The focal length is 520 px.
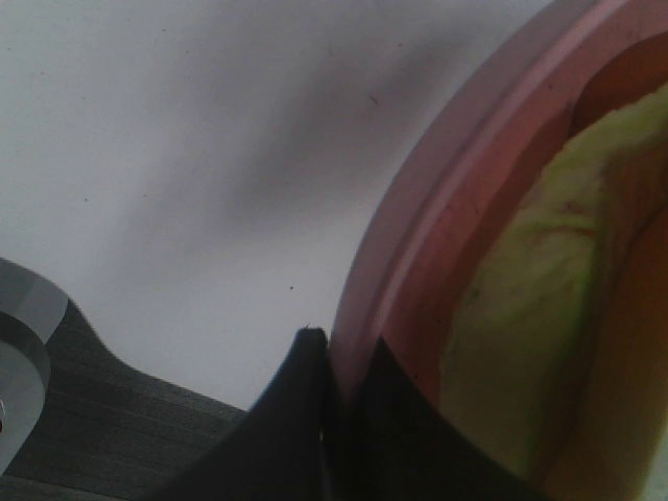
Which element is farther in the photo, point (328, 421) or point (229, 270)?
point (229, 270)

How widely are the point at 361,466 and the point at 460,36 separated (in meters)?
0.21

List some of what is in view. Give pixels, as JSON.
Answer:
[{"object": "sandwich", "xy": [532, 293]}, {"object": "round pink dish", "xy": [459, 199]}]

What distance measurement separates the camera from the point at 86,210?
0.692 ft

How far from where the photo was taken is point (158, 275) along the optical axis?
0.23 metres

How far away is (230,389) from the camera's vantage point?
0.26 metres

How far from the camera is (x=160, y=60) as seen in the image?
201mm

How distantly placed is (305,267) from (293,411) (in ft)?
0.57

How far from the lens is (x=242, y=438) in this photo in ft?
0.24

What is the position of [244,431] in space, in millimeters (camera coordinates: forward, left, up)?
(75, 13, -29)

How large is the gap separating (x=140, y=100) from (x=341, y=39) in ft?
0.28

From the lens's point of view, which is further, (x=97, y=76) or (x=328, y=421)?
(x=97, y=76)

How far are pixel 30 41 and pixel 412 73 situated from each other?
0.500 ft

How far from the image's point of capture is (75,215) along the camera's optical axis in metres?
0.21

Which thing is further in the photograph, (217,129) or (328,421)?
(217,129)

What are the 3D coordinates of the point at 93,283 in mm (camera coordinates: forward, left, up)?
(222, 102, -22)

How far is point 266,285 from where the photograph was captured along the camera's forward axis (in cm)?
25.0

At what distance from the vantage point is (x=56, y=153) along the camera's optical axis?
0.20 metres
